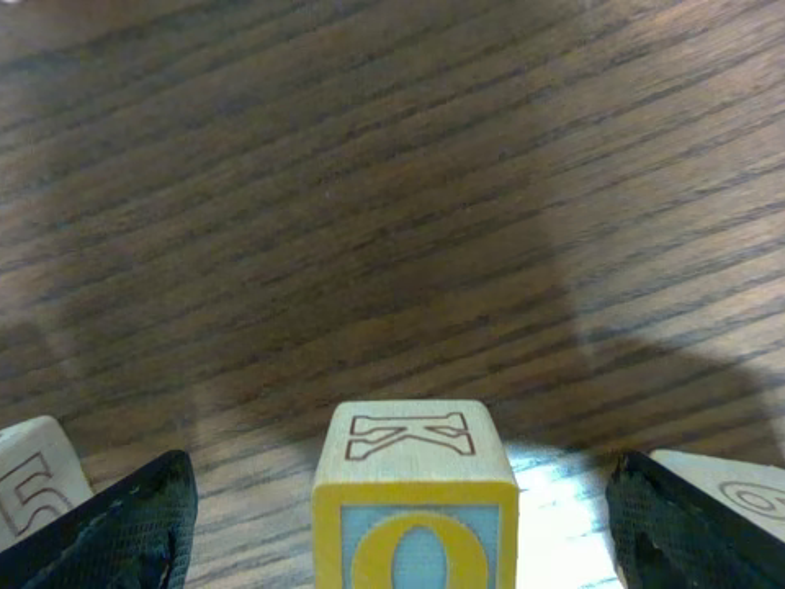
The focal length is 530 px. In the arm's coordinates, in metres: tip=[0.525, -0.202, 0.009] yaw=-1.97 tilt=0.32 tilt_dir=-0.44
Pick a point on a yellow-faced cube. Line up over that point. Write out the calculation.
Yellow-faced cube: pixel (414, 501)
Spot straight below the gripper: (392, 483)
Gap right in the image ≈ 0.002 m
Gap up in the image ≈ 0.008 m (measured in the arm's xy plane; from this camera angle, the point appears below the landing spot)
Image right, in the arm's axes = (cos(yaw), sin(yaw)) = (cos(-1.97), sin(-1.97)) = (-0.389, -0.921)
Image up, in the arm's axes = (-sin(yaw), cos(yaw)) = (0.921, -0.389)
Move = gap right × image right + gap up × image up = 0.002 × (-0.389, -0.921) + 0.008 × (0.921, -0.389) = (0.007, -0.005) m
New position = tip + move = (0.525, -0.202) + (0.007, -0.005) = (0.532, -0.207) m
Length of the move = √(0.007² + (-0.005)²) = 0.009 m
Lined up to begin with (within 0.02 m)? 0.009 < 0.02, so yes
